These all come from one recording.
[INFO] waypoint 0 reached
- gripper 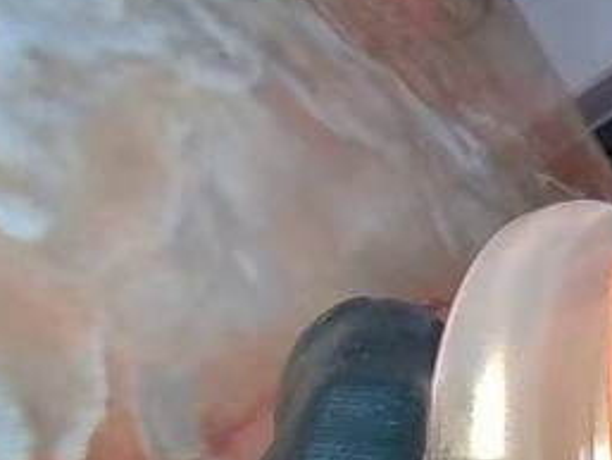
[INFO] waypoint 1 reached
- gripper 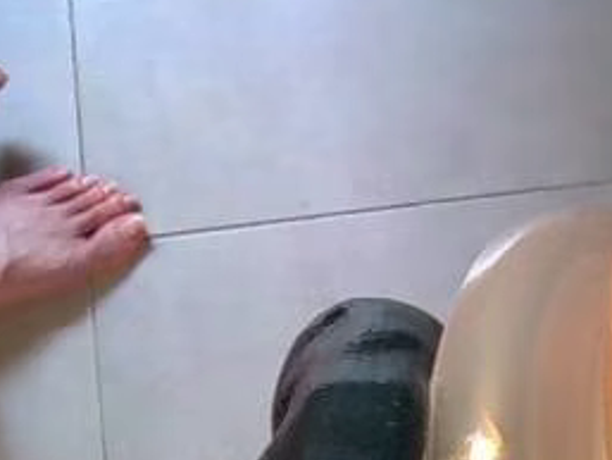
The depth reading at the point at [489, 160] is 26.9 inches.
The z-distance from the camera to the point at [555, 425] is 2.7 inches.
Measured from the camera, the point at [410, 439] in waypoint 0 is 2.8 inches away.
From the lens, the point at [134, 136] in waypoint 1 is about 28.9 inches away.
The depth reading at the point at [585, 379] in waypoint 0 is 3.0 inches.
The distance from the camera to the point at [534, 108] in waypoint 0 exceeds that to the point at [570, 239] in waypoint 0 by 19.4 inches.
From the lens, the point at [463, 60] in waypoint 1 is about 27.5 inches away.
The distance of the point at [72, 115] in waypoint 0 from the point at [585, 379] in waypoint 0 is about 7.3 inches.
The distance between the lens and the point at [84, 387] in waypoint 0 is 7.6 inches.
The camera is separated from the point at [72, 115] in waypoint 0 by 9.5 inches.
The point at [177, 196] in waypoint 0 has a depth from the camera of 9.9 inches.
